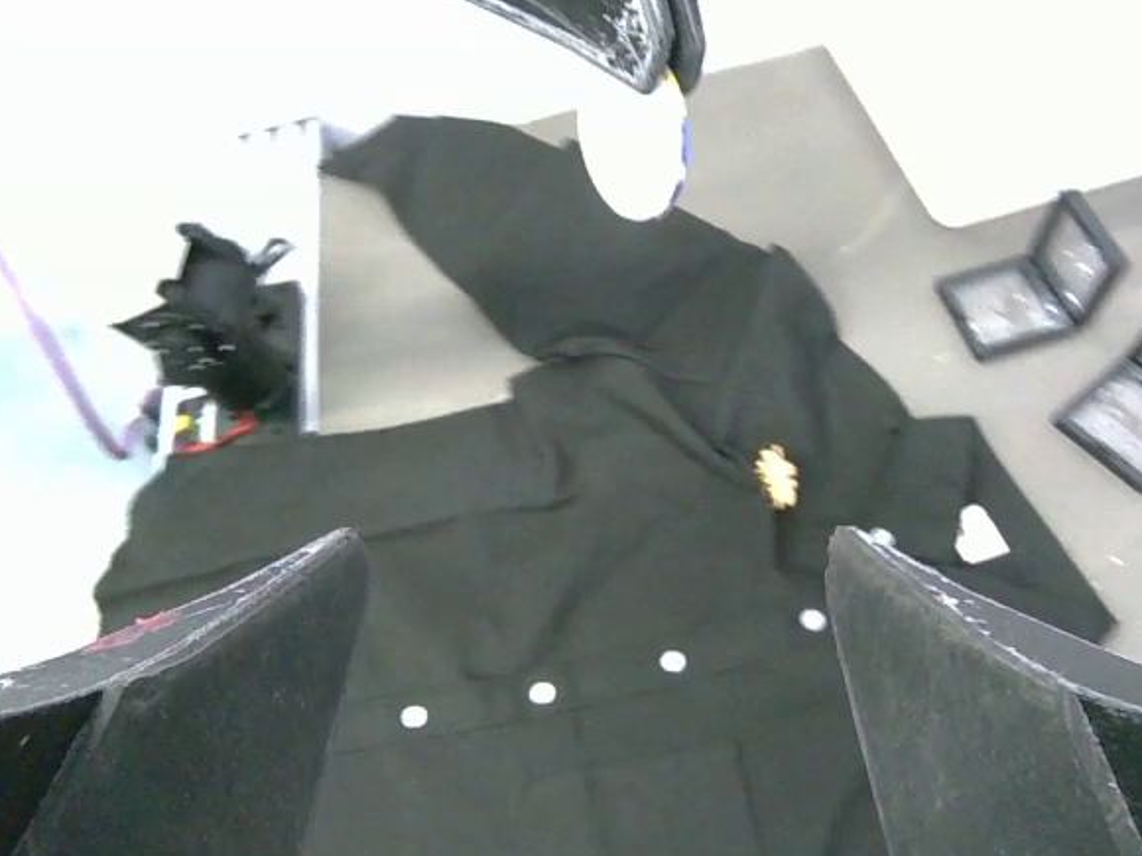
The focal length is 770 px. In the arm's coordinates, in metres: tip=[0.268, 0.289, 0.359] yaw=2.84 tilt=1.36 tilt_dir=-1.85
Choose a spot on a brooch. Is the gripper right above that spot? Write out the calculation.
Brooch: pixel (778, 475)
Where the gripper would land: (676, 746)
Gap right in the picture: about 0.073 m
Gap up in the picture: about 0.161 m
Picture right, in the arm's axes = (cos(yaw), sin(yaw)) = (cos(2.84), sin(2.84)) = (-0.955, 0.297)
Picture up, in the arm's axes = (-sin(yaw), cos(yaw)) = (-0.297, -0.955)
Move = gap right * picture right + gap up * picture up = 0.073 * (-0.955, 0.297) + 0.161 * (-0.297, -0.955) = (-0.118, -0.132) m
New position = tip + move = (0.268, 0.289) + (-0.118, -0.132) = (0.150, 0.157) m
Length of the move = sqrt((-0.118)^2 + (-0.132)^2) = 0.177 m
Lined up (within 0.02 m)? 0.177 >= 0.02, so no
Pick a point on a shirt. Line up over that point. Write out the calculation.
Shirt: pixel (479, 514)
Where the gripper would land: (676, 746)
Gap right in the picture: about -0.130 m
Gap up in the picture: about 0.151 m
Picture right, in the arm's axes = (cos(yaw), sin(yaw)) = (cos(2.84), sin(2.84)) = (-0.955, 0.297)
Picture up, in the arm's axes = (-sin(yaw), cos(yaw)) = (-0.297, -0.955)
Move = gap right * picture right + gap up * picture up = -0.130 * (-0.955, 0.297) + 0.151 * (-0.297, -0.955) = (0.079, -0.183) m
New position = tip + move = (0.268, 0.289) + (0.079, -0.183) = (0.347, 0.106) m
Length of the move = sqrt(0.079^2 + (-0.183)^2) = 0.199 m
Lined up to begin with (within 0.02 m)? 0.199 >= 0.02, so no
